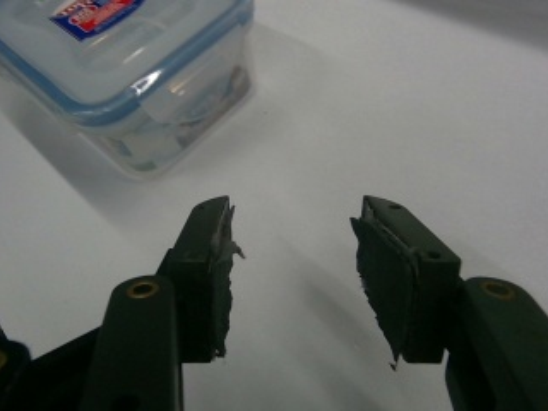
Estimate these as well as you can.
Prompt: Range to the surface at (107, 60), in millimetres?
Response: 140 millimetres

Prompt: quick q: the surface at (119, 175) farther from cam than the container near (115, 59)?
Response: yes

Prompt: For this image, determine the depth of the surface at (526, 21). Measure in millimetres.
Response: 190 millimetres

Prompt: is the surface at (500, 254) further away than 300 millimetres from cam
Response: no

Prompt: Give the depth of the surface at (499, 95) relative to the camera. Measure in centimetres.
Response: 17.1 centimetres

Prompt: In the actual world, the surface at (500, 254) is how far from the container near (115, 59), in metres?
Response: 0.161 metres

